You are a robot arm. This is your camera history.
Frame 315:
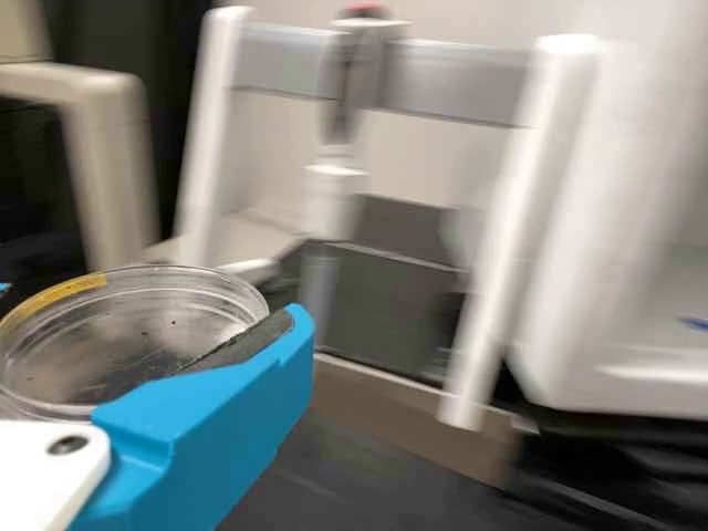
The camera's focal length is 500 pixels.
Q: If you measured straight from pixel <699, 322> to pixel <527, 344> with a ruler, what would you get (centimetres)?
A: 16.9 centimeters.
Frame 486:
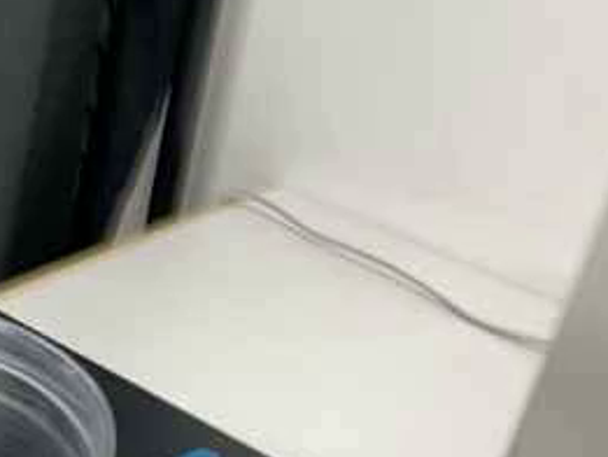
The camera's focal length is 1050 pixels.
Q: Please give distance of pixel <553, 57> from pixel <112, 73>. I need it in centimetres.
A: 38.2 centimeters.
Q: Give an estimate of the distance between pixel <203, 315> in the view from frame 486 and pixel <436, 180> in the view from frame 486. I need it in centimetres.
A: 24.4 centimeters.
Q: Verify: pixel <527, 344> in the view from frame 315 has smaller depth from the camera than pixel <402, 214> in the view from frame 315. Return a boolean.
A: True
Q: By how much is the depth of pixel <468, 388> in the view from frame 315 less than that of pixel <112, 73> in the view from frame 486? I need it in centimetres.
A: 56.7 centimeters.
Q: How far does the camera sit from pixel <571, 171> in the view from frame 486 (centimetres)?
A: 82.9 centimeters.
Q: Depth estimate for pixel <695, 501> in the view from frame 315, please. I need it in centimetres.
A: 36.6 centimeters.
